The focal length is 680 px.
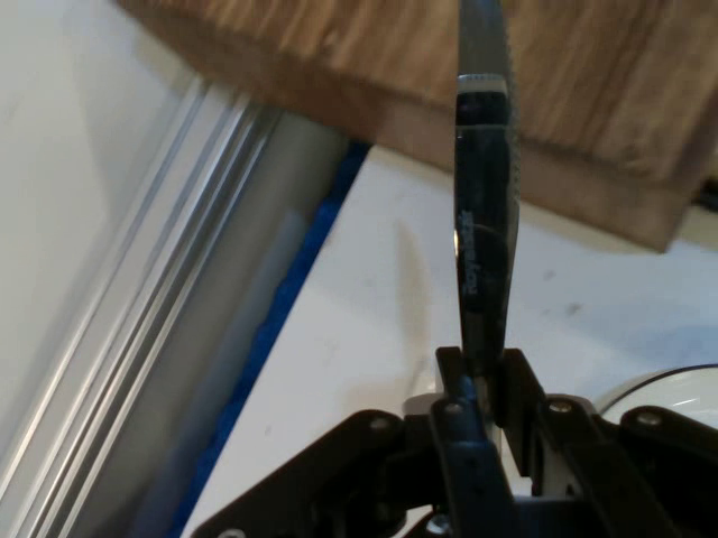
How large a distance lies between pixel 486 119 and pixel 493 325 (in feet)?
0.17

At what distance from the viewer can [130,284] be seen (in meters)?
0.59

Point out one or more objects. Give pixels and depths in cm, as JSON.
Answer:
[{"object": "knife", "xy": [484, 223], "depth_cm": 16.5}, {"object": "dark wooden cabinet", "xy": [393, 62], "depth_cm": 38.8}]

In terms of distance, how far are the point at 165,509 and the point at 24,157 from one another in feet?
1.37

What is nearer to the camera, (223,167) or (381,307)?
(381,307)

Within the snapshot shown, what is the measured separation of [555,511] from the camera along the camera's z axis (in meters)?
0.10

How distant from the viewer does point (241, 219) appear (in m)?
0.65

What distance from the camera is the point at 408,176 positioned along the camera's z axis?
0.51 m

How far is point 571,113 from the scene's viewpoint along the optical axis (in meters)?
0.34

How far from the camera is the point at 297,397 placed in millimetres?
498

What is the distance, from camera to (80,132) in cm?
57.2

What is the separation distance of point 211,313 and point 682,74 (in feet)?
1.57

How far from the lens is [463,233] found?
0.17 meters

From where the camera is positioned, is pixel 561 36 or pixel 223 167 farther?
pixel 223 167

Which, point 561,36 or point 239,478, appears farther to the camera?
point 239,478

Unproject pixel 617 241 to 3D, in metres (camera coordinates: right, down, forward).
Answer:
(0.169, -0.018, 0.447)

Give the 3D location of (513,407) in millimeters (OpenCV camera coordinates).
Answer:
(35, 32, 157)

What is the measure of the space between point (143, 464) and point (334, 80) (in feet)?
1.49
